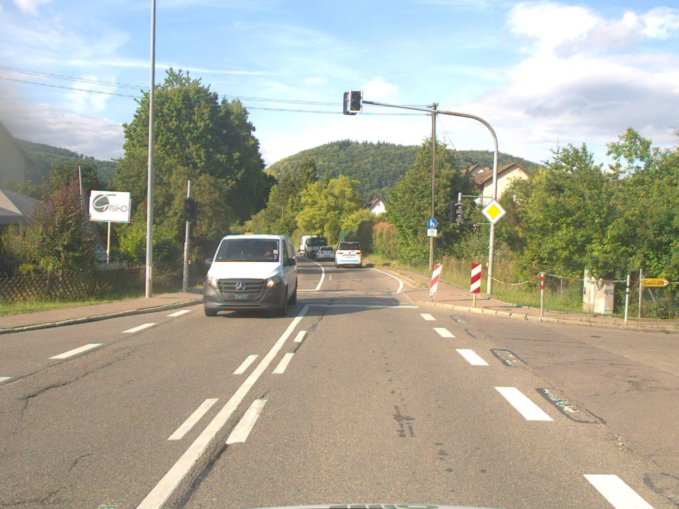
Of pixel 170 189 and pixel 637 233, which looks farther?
pixel 170 189

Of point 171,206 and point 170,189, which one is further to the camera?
point 170,189

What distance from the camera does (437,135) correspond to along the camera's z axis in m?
45.9

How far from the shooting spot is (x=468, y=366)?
29.8 feet

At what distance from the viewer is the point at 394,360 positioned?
9.52 metres

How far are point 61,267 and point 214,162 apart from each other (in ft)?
134

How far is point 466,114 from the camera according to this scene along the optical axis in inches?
881

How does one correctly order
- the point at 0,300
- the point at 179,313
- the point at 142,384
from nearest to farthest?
the point at 142,384 < the point at 179,313 < the point at 0,300

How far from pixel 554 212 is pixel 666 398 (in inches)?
500

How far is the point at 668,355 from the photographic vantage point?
11.1m

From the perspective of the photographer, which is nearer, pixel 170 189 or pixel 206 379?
pixel 206 379

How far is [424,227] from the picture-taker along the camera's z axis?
44190 millimetres

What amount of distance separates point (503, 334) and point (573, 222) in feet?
25.8

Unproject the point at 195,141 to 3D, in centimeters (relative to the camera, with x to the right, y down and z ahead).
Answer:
(-1305, -982, 6229)

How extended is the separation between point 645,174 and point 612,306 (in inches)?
159

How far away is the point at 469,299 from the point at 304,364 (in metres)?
11.6

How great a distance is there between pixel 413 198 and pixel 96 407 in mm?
39332

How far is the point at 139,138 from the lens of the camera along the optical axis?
6117 centimetres

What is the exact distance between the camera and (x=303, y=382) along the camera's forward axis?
799 centimetres

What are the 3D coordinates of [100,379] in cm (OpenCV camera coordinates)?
(-291, 145, 839)

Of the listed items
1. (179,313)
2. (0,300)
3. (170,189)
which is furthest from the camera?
(170,189)

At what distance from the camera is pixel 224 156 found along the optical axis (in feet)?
201

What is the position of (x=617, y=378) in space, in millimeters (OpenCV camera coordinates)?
(3539, 1510, 8685)
